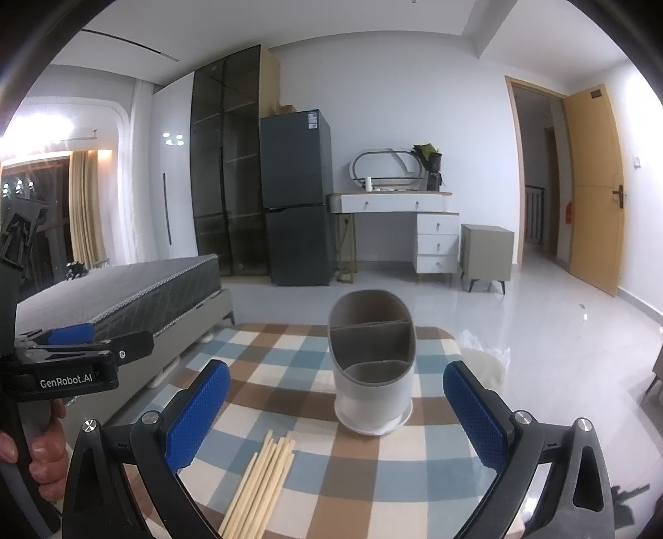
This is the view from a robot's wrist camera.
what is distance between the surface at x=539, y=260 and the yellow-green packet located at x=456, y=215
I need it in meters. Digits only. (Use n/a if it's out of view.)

n/a

